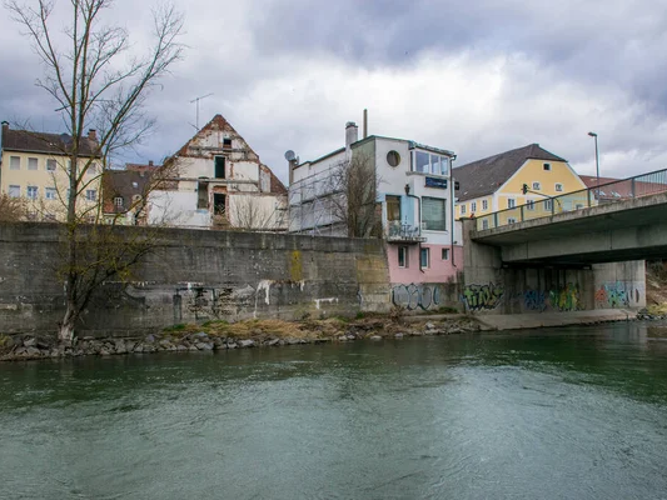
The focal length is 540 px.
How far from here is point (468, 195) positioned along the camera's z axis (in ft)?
197

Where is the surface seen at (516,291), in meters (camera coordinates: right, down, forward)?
(12.86, 2.95, 38.01)

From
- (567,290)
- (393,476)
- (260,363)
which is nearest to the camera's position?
(393,476)

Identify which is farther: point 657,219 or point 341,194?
point 341,194

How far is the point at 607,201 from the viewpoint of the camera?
2498 cm

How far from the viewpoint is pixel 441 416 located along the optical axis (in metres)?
12.0

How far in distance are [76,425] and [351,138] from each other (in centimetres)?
3008

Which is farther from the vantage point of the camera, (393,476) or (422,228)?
(422,228)

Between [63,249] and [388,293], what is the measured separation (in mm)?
18292

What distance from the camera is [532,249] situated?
114ft

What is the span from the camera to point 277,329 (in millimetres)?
26712

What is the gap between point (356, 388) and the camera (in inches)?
596

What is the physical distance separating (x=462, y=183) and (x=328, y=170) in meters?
29.1

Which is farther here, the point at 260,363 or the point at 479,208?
the point at 479,208

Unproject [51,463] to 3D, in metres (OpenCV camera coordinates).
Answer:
(-4.78, 3.62, 9.10)

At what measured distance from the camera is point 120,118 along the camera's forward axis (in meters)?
23.7

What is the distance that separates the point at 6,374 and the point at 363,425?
12.3m

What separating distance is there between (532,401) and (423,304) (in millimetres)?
20664

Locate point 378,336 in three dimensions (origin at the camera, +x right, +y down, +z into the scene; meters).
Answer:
(2.39, 4.61, 28.60)

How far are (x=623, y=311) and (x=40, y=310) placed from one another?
40.5 metres

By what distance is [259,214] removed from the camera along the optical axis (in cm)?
4367

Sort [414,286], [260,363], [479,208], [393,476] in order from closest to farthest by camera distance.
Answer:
[393,476] → [260,363] → [414,286] → [479,208]

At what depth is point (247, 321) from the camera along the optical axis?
2714 centimetres
